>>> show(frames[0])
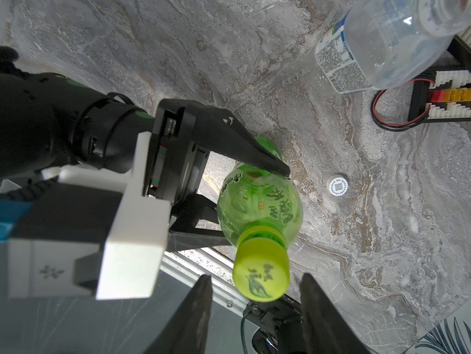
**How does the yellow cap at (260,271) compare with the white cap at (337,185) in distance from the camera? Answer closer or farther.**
closer

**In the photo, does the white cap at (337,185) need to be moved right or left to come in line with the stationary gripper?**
left

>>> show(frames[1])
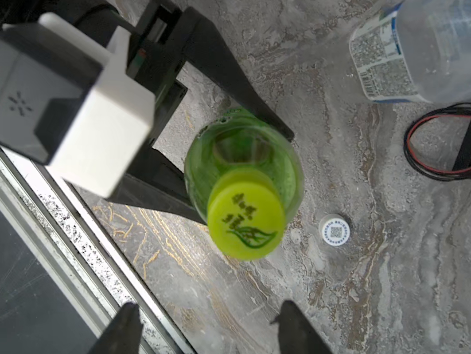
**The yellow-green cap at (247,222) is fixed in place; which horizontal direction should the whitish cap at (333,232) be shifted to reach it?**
left

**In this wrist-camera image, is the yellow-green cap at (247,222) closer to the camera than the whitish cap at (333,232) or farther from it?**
closer

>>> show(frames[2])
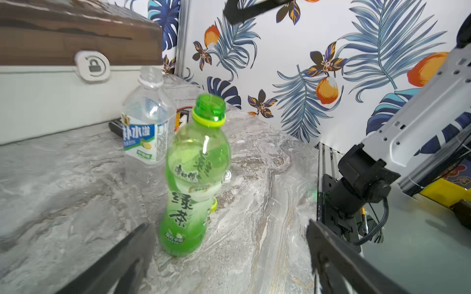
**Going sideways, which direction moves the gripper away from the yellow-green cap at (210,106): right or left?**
right

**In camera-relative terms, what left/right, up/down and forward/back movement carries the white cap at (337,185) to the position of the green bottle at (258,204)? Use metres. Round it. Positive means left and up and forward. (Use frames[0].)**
[0.13, 0.00, -0.19]

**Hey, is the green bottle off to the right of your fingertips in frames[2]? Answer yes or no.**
No.

